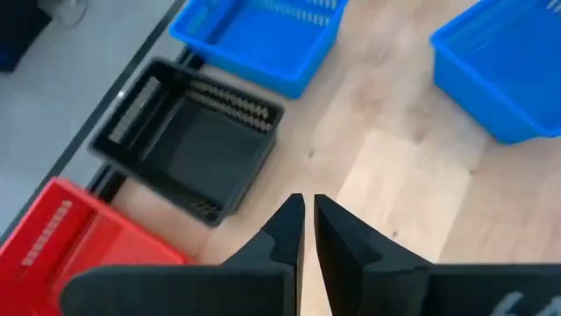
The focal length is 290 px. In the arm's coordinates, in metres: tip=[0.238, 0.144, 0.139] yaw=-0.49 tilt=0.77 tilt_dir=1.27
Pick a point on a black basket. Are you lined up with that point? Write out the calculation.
Black basket: at (186, 136)
Spot straight below the gripper: (326, 249)
Gap right in the image ≈ -0.137 m
Gap up in the image ≈ 0.115 m
Image right, in the arm's axes = (cos(yaw), sin(yaw)) = (cos(-0.49), sin(-0.49)) = (0.882, -0.471)
Image up, in the arm's axes = (-sin(yaw), cos(yaw)) = (0.471, 0.882)
Move = gap right · image right + gap up · image up = -0.137 · (0.882, -0.471) + 0.115 · (0.471, 0.882) = (-0.067, 0.166) m
Target = tip + move = (0.238, 0.144) + (-0.067, 0.166) = (0.171, 0.310) m
Length of the move = √((-0.067)² + 0.166²) = 0.179 m
Lined up (within 0.02 m)? 0.179 ≥ 0.02, so no
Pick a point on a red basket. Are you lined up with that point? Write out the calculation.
Red basket: at (73, 236)
Spot straight below the gripper: (326, 249)
Gap right in the image ≈ -0.239 m
Gap up in the image ≈ 0.014 m
Image right, in the arm's axes = (cos(yaw), sin(yaw)) = (cos(-0.49), sin(-0.49)) = (0.882, -0.471)
Image up, in the arm's axes = (-sin(yaw), cos(yaw)) = (0.471, 0.882)
Move = gap right · image right + gap up · image up = -0.239 · (0.882, -0.471) + 0.014 · (0.471, 0.882) = (-0.204, 0.125) m
Target = tip + move = (0.238, 0.144) + (-0.204, 0.125) = (0.034, 0.269) m
Length of the move = √((-0.204)² + 0.125²) = 0.239 m
Lined up (within 0.02 m)? 0.239 ≥ 0.02, so no
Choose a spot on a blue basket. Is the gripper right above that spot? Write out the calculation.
Blue basket: at (497, 45)
Spot straight below the gripper: (326, 249)
Gap right in the image ≈ 0.175 m
Gap up in the image ≈ 0.183 m
Image right, in the arm's axes = (cos(yaw), sin(yaw)) = (cos(-0.49), sin(-0.49)) = (0.882, -0.471)
Image up, in the arm's axes = (-sin(yaw), cos(yaw)) = (0.471, 0.882)
Move = gap right · image right + gap up · image up = 0.175 · (0.882, -0.471) + 0.183 · (0.471, 0.882) = (0.241, 0.079) m
Target = tip + move = (0.238, 0.144) + (0.241, 0.079) = (0.479, 0.223) m
Length of the move = √(0.241² + 0.079²) = 0.254 m
Lined up (within 0.02 m)? 0.254 ≥ 0.02, so no
